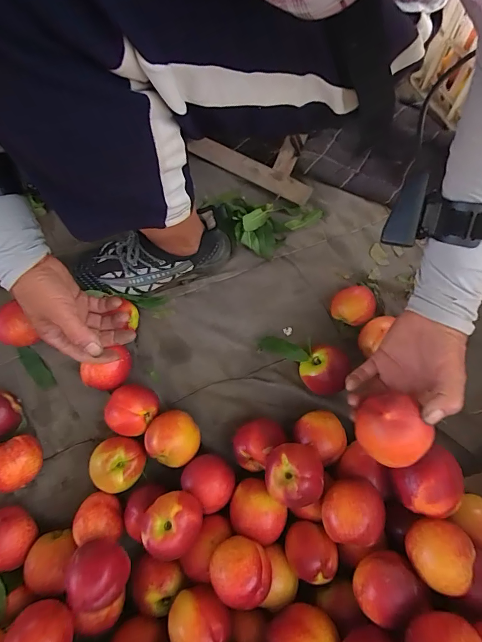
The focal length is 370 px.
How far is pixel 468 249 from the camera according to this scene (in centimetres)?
31.6

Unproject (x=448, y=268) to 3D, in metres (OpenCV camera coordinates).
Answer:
(0.186, -0.047, 0.331)

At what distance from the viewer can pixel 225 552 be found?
37.6 centimetres

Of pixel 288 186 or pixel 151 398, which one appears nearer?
pixel 151 398

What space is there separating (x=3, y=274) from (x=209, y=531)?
0.342m

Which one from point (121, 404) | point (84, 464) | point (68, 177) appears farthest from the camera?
point (84, 464)

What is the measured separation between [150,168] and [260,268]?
0.321 meters

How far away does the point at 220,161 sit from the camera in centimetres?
60.1

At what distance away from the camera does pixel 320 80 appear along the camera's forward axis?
0.970 feet

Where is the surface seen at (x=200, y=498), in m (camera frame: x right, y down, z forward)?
(-0.045, 0.198, 0.419)

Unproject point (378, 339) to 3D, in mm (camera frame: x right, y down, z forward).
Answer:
(174, 23, 473)

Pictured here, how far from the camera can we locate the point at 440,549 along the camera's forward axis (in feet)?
1.162

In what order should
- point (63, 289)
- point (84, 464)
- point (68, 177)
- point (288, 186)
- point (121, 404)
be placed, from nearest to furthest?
1. point (68, 177)
2. point (63, 289)
3. point (121, 404)
4. point (84, 464)
5. point (288, 186)

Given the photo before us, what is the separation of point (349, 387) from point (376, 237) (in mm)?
305

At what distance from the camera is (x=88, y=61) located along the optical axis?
18.0 centimetres

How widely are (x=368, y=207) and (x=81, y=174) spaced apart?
18.05 inches

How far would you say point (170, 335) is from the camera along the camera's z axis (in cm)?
53.9

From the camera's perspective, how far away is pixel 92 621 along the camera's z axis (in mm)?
385

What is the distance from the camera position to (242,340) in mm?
529

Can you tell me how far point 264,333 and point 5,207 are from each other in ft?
1.114

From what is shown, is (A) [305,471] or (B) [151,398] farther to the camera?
(B) [151,398]

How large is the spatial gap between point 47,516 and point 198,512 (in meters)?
0.205

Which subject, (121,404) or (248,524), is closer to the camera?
(248,524)
